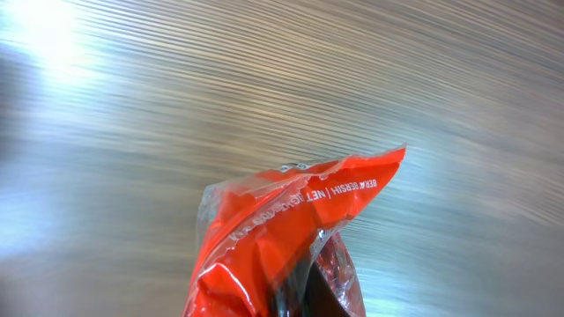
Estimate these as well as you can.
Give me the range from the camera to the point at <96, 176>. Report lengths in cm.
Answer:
about 16.9 cm
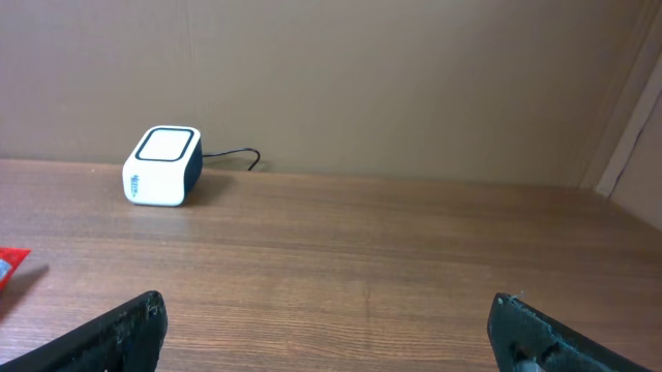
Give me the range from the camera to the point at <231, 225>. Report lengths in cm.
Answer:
about 46.1 cm
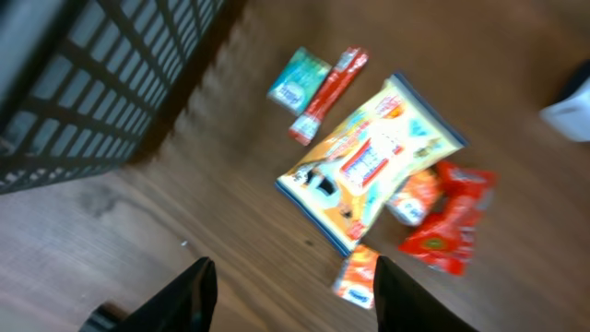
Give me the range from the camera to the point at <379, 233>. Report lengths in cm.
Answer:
about 42.8 cm
